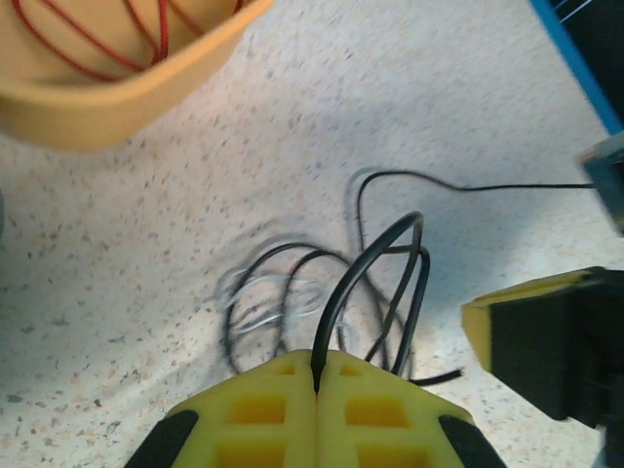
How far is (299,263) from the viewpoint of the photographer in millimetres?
219

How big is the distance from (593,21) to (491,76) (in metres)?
0.227

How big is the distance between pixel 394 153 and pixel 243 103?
0.374ft

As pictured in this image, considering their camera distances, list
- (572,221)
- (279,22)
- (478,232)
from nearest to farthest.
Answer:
(279,22) → (478,232) → (572,221)

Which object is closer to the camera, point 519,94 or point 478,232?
point 478,232

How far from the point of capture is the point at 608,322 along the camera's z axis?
0.500 ft

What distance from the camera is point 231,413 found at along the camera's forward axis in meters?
0.066

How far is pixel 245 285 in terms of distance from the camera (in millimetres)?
201

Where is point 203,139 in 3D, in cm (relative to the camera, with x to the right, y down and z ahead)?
(-6.1, -5.3, 21.4)

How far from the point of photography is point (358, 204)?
0.250 m

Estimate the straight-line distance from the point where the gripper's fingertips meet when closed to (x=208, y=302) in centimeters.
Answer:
11.1

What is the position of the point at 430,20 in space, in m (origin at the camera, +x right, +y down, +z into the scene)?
(0.109, -0.195, 0.345)

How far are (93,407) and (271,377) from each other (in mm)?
126

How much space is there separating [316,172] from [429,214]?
0.305 feet

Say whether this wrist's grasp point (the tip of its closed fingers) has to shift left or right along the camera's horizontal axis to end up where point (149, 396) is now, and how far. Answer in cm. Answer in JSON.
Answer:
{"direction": "left", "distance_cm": 7.4}

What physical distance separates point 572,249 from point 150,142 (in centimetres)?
36.1

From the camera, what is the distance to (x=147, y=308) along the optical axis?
178 millimetres

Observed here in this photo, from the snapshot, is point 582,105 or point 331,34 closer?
point 331,34

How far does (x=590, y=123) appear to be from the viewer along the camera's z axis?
0.429 meters

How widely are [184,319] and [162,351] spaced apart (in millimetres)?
17

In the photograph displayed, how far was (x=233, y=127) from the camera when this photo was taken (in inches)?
8.84

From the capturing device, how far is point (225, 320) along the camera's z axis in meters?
0.192

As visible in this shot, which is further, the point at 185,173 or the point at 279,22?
the point at 279,22

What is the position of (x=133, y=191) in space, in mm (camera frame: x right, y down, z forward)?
(-90, -21, 189)

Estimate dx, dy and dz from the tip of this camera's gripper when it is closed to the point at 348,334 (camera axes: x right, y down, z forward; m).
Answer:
(0.020, 0.025, 0.127)

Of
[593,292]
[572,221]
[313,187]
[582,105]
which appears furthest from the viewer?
[582,105]

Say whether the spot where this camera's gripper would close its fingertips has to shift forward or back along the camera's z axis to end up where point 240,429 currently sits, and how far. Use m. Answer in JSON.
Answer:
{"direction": "back", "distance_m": 0.034}
